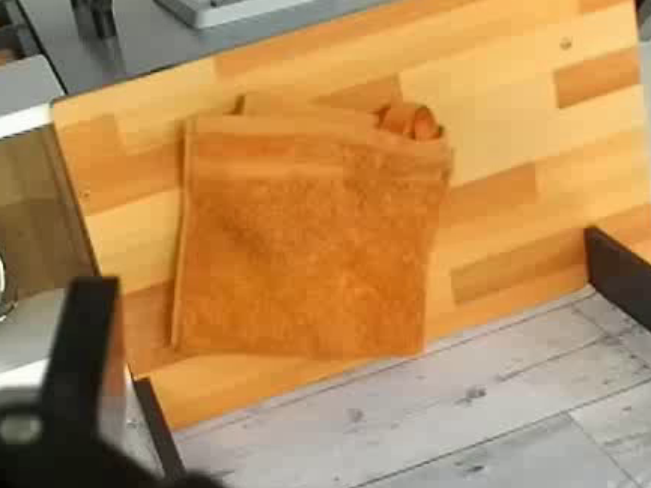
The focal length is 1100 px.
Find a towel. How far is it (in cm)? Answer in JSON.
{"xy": [314, 237], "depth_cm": 73.0}
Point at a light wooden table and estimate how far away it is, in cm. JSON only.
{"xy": [517, 27], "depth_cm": 73.2}
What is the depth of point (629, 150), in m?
0.786
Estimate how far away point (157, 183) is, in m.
0.699
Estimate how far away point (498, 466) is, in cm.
66.7
